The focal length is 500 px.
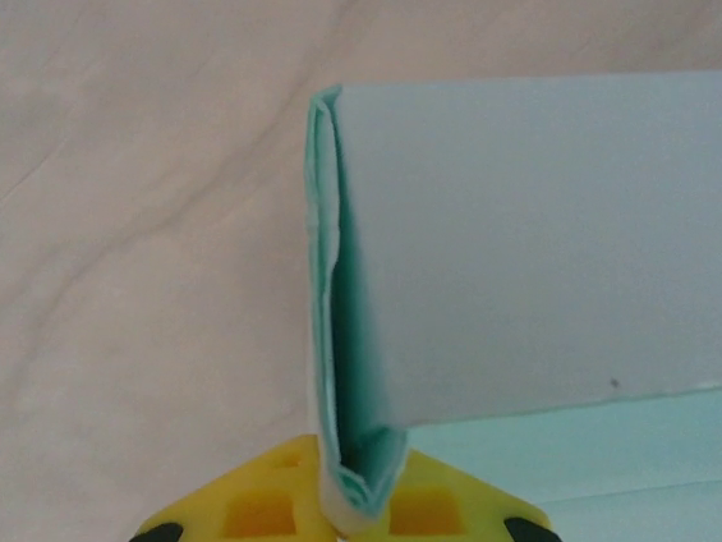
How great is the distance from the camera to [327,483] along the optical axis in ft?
0.232

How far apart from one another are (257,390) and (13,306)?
0.379 feet

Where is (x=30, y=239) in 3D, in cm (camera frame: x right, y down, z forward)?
(-14.5, -1.4, 21.2)

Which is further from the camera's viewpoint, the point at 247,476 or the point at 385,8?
the point at 385,8

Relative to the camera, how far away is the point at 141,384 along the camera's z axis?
0.746ft

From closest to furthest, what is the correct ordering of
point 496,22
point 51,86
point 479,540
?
1. point 479,540
2. point 51,86
3. point 496,22

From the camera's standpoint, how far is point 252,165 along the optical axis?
21.9 centimetres

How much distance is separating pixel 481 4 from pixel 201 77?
126 mm

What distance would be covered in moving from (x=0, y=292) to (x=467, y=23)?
0.238m

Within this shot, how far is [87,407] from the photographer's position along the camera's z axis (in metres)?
0.226

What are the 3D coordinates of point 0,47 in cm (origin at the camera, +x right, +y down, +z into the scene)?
(-14.9, -9.2, 19.9)

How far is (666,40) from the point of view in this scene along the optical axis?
23.5 centimetres

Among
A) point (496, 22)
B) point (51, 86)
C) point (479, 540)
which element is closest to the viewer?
point (479, 540)

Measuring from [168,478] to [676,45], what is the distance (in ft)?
1.027

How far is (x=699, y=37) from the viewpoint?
237mm

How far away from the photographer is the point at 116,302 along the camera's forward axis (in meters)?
0.221

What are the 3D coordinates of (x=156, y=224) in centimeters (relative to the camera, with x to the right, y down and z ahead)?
(-9.1, -2.1, 21.8)

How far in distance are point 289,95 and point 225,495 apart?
7.25 inches

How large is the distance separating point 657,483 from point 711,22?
21.6 cm

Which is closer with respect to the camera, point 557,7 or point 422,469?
point 422,469

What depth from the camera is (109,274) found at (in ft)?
0.716

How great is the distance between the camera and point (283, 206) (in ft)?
0.734
